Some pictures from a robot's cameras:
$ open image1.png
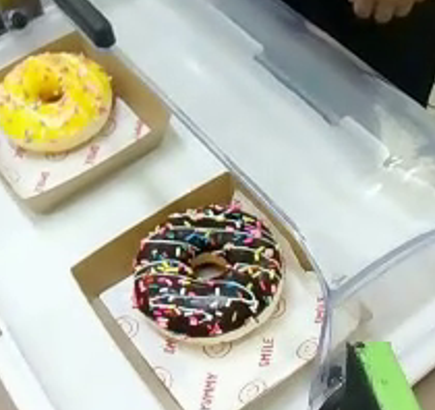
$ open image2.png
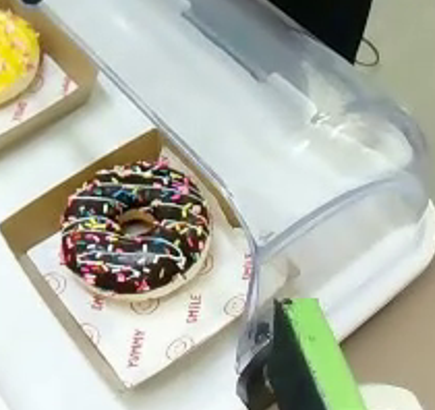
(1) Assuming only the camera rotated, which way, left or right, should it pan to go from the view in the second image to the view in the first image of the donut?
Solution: Left
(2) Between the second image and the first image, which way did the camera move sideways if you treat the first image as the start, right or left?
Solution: Right
